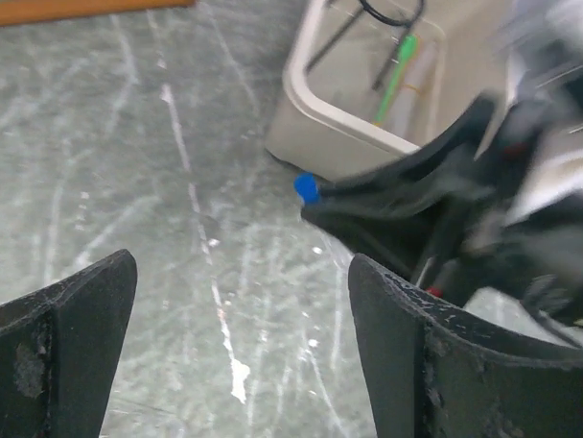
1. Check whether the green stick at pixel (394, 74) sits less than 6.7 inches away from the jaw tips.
No.
